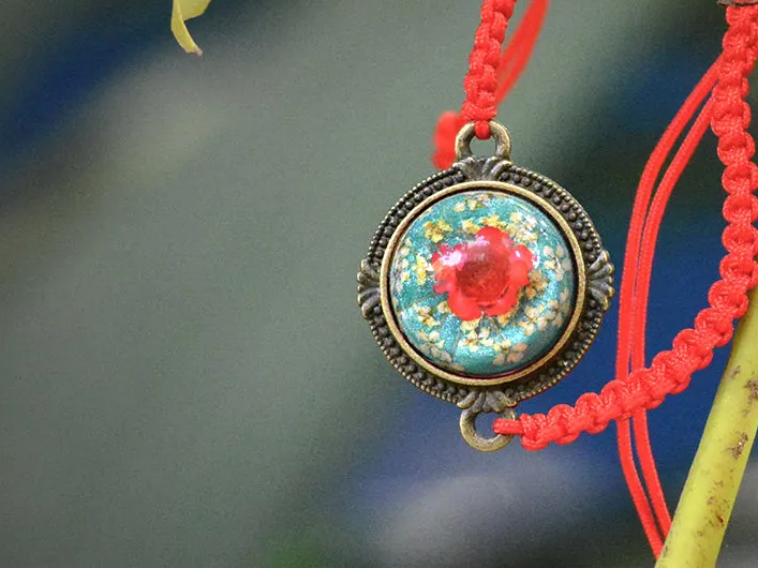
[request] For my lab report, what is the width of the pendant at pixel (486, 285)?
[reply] around 0.025 meters
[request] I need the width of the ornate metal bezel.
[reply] around 0.025 meters
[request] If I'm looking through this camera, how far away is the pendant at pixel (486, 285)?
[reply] around 0.168 meters
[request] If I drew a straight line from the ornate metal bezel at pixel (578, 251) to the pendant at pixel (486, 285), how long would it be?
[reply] around 0.010 meters
